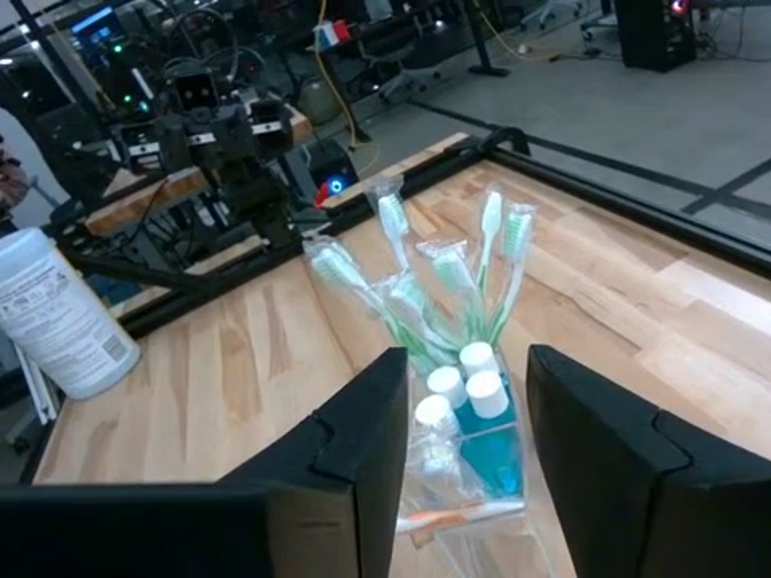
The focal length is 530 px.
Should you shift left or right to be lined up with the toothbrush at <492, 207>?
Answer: right
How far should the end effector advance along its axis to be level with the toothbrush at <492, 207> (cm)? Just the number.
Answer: 28.1
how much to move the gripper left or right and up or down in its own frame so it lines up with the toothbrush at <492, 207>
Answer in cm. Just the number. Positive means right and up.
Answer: [3.6, -2.6]
